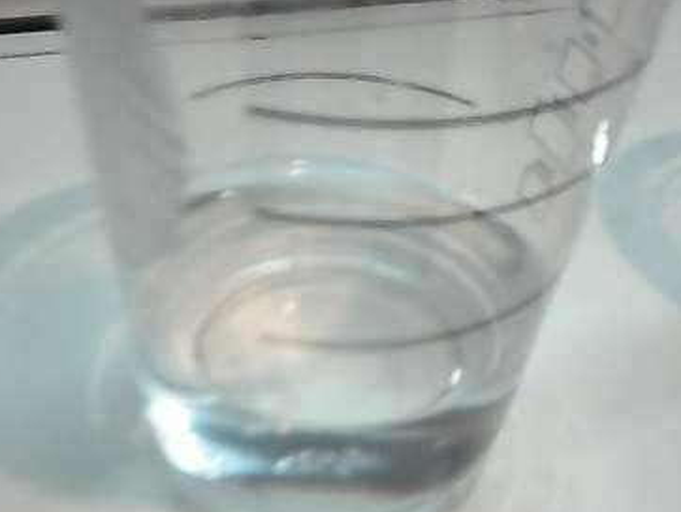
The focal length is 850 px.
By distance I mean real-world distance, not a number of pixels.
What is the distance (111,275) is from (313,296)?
0.151ft

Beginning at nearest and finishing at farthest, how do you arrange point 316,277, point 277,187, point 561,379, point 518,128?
point 561,379
point 316,277
point 277,187
point 518,128

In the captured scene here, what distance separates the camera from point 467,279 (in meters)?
0.201

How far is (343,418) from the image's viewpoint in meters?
0.164

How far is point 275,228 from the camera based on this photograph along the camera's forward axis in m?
0.213

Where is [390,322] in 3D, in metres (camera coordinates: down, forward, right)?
(0.015, 0.187, 0.011)

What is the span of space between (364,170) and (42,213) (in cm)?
8.4

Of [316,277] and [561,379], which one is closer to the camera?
[561,379]

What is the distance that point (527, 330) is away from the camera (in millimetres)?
187

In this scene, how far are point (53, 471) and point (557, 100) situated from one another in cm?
19.4

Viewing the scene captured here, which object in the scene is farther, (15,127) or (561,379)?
(15,127)

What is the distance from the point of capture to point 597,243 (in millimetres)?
215

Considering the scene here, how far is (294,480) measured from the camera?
0.151 meters

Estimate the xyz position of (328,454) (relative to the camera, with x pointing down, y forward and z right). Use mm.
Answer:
(37, 157, -2)

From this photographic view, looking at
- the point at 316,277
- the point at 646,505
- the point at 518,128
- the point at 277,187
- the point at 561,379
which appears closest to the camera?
the point at 646,505

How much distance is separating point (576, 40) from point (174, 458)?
0.740 feet

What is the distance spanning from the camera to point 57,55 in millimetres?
280

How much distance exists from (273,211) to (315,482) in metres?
0.086

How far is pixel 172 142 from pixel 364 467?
0.407ft

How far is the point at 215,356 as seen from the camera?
0.176 metres

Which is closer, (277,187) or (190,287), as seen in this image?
(190,287)

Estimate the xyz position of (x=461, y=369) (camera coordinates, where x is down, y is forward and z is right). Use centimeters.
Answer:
(2.4, 17.6, 2.5)

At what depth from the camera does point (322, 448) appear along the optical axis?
0.517 feet
